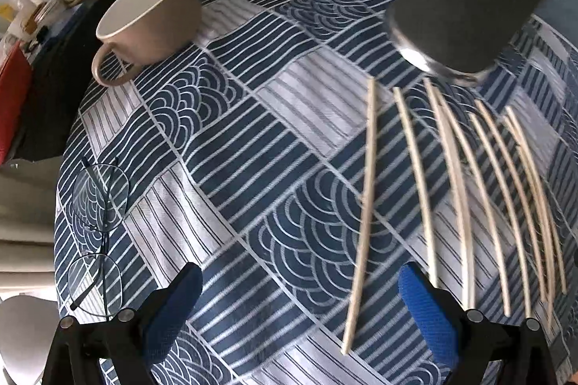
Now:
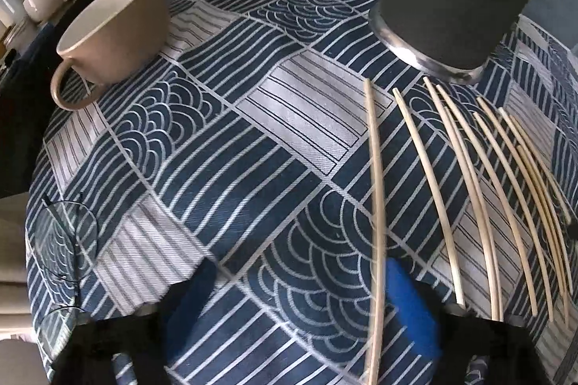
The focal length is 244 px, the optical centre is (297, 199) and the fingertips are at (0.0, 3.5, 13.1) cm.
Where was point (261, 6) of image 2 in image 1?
[285, 2]
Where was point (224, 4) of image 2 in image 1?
out of view
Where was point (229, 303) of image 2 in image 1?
[231, 256]
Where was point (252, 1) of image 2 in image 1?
out of view
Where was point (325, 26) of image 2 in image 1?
[340, 25]
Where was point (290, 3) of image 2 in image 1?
[311, 0]
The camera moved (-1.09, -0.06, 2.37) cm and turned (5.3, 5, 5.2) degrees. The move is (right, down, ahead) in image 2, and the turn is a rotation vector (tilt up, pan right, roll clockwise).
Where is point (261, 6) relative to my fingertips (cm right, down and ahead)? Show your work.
In image 1: (285, 2)
Lens distortion: too large to triangulate
Depth by eye ≈ 13.7 cm
Right of the camera ≈ -2.7 cm
Down from the camera ≈ -14.2 cm
Offset = (right, down, depth) − fingertips = (-2.7, -14.2, 13.7) − (0.0, 3.5, 13.1) = (-2.7, -17.7, 0.6) cm
Between the fingers? no
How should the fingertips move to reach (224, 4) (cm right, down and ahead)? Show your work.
In image 1: out of view, so can't triangulate
Depth by eye ≈ 13.6 cm
Right of the camera ≈ -5.7 cm
Down from the camera ≈ -15.0 cm
Offset = (right, down, depth) − fingertips = (-5.7, -15.0, 13.6) − (0.0, 3.5, 13.1) = (-5.7, -18.5, 0.5) cm
Between the fingers? no
